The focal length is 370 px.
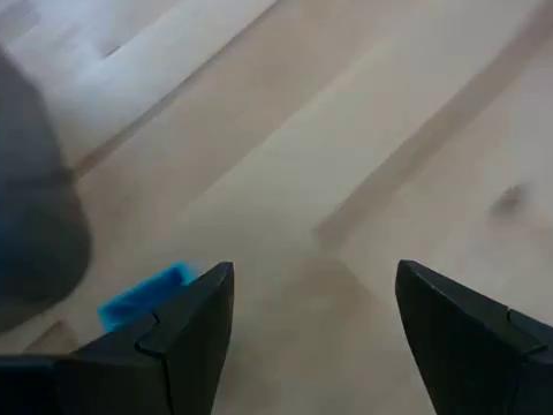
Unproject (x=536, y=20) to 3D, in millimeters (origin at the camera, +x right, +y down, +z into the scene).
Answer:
(124, -89, 174)

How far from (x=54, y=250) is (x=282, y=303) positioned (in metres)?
0.087

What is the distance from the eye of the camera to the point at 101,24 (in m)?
0.187

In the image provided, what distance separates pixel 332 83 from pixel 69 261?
133 millimetres

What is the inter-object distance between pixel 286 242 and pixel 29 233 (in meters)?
0.090

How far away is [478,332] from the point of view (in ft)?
0.222

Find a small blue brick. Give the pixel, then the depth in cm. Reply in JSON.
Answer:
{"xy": [146, 293], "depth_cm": 13.3}

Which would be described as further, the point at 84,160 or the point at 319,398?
the point at 84,160

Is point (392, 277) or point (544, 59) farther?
point (544, 59)

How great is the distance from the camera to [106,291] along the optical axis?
0.491 feet

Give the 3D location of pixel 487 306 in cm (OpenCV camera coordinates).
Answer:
(4.3, 2.0, 7.5)

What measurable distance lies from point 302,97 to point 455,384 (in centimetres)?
12.9

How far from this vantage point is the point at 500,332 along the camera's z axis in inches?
2.50

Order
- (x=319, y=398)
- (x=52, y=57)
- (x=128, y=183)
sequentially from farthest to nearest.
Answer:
(x=52, y=57)
(x=128, y=183)
(x=319, y=398)

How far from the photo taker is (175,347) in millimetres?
63

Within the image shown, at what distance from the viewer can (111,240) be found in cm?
15.5

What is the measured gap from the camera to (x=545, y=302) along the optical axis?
0.449ft

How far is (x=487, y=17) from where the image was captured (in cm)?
17.6
